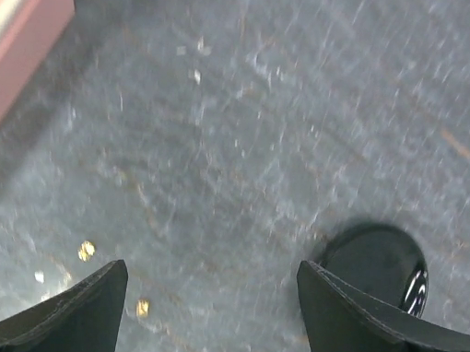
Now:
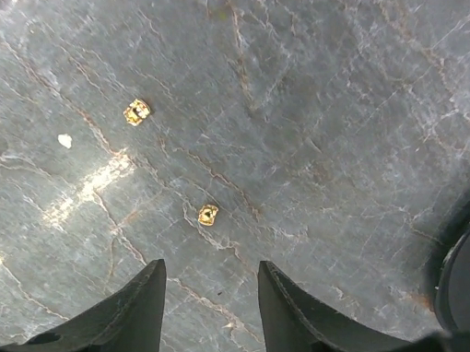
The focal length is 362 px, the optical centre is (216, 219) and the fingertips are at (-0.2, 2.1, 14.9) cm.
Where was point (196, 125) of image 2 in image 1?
[125, 252]
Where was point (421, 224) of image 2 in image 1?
[287, 286]
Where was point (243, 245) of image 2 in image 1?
[172, 326]
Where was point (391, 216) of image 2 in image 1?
[265, 285]
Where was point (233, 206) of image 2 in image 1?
[159, 299]
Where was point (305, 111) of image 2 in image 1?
[192, 231]
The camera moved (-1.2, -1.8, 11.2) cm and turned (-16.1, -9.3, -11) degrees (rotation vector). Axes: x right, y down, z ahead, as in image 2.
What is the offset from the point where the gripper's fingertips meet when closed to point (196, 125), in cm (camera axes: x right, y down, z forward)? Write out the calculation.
Match in image 1: (125, 252)
Lens distortion: small
With the camera's turn undone = (125, 252) rotated by (16.1, 9.3, 11) degrees = (190, 138)
Shift in y = 138 - 125 = 13 px
Pixels from centre = 138 - 219 = -81 px
Depth = (focal length * move down - pixels from centre * move ahead) / shift = (362 * (-1.8) - (-81) * 11.2) / 13 = (-651.6 - (-907.2)) / 13 = 255.6 / 13 = 19.7 cm
Right of the camera = (x - centre x) * depth / focal length = (196 - 216) * 19.7 / 362 = -1.1 cm
Down from the camera = (y - centre y) * depth / focal length = (125 - 219) * 19.7 / 362 = -5.1 cm
Offset = (right, down, depth) - fingertips = (-1.1, -5.1, 19.7) - (-0.2, 2.1, 14.9) = (-0.9, -7.2, 4.8) cm
Between the fingers? no
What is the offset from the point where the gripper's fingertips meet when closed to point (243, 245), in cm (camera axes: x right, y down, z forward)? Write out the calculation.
Match in image 1: (172, 326)
Lens distortion: small
With the camera's turn undone = (172, 326) rotated by (16.1, 9.3, 11) degrees = (222, 217)
Shift in y = 217 - 245 = -28 px
Pixels from centre = 217 - 219 = -2 px
Depth = (focal length * move down - pixels from centre * move ahead) / shift = (362 * (-1.8) - (-2) * 11.2) / (-28) = (-651.6 - (-22.4)) / (-28) = -629.2 / (-28) = 22.5 cm
Right of the camera = (x - centre x) * depth / focal length = (243 - 216) * 22.5 / 362 = 1.7 cm
Down from the camera = (y - centre y) * depth / focal length = (245 - 219) * 22.5 / 362 = 1.6 cm
Offset = (right, down, depth) - fingertips = (1.7, 1.6, 22.5) - (-0.2, 2.1, 14.9) = (1.9, -0.5, 7.6) cm
Between the fingers? no
